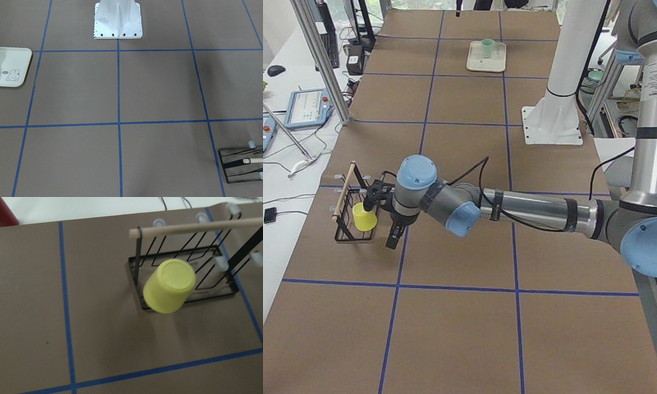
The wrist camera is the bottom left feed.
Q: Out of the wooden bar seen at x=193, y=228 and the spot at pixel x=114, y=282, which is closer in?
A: The wooden bar seen at x=193, y=228.
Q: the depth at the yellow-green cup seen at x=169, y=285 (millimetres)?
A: About 268 millimetres.
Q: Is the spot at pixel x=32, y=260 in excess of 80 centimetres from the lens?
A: No.
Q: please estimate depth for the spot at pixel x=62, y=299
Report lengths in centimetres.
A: About 42.2 centimetres.
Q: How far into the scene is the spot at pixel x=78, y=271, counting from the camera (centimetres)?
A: About 44.7 centimetres.
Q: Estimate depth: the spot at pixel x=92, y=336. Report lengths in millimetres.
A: About 397 millimetres.
